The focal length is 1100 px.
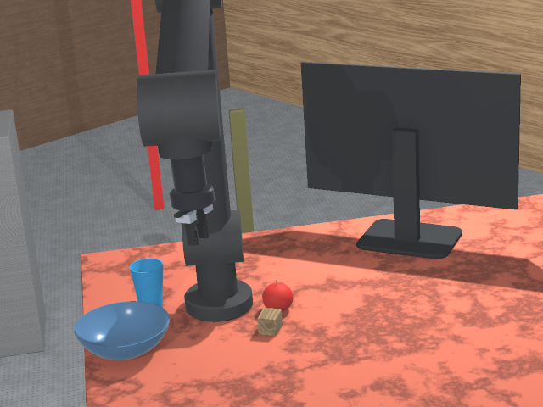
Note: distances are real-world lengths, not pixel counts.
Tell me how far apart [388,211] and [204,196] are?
3195 mm

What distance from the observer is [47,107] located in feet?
19.679

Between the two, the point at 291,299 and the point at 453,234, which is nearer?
the point at 291,299

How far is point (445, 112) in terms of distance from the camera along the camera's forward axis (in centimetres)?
244.0

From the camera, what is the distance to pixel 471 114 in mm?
2418

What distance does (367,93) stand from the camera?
250.1 centimetres

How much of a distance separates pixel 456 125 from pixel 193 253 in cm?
66.0

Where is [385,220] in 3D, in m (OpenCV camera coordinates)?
(0.279, 0.040, 2.696)

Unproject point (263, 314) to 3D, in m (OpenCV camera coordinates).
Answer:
(-0.016, 0.224, 2.230)

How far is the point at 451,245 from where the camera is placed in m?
2.537

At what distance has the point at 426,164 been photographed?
2.508 meters

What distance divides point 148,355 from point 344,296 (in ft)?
1.474

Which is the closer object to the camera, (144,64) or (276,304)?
(276,304)

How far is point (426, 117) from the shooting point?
246.4cm

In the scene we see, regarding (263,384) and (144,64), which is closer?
(263,384)

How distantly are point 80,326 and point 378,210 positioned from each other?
2808 millimetres

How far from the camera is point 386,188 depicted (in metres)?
2.573
